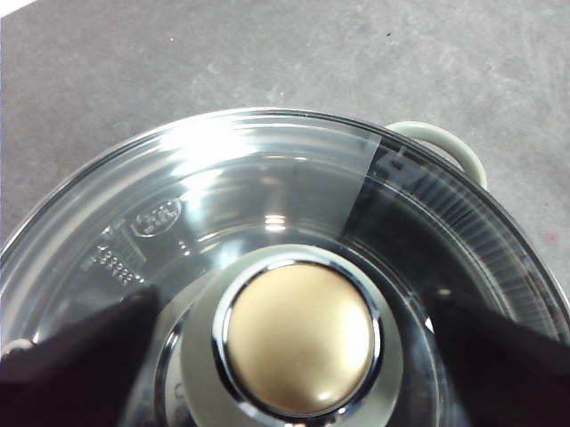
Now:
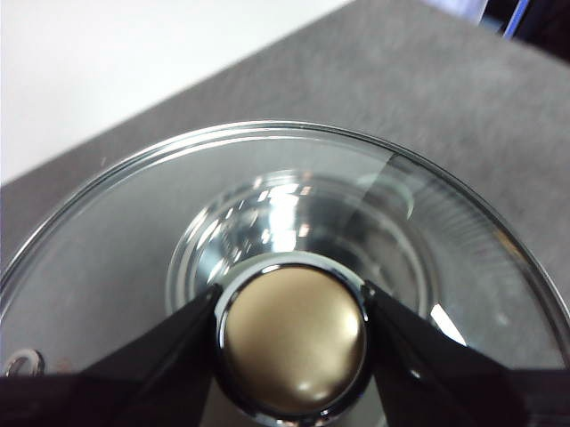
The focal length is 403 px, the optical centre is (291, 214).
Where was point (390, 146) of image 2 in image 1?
moved
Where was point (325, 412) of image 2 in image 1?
moved
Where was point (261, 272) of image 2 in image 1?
moved
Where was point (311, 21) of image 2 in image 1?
out of view
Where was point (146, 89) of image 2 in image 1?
out of view
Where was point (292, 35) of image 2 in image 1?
out of view
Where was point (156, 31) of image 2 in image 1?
out of view
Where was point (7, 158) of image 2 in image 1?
out of view
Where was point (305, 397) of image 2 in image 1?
moved
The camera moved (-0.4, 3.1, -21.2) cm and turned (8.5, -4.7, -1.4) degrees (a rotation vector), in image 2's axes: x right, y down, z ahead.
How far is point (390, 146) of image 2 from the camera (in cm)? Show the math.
Match in image 1: it moved, so can't triangulate
Estimated depth ≈ 20.4 cm
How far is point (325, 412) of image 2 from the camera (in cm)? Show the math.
Match in image 1: it moved, so can't triangulate
Estimated depth ≈ 9.7 cm
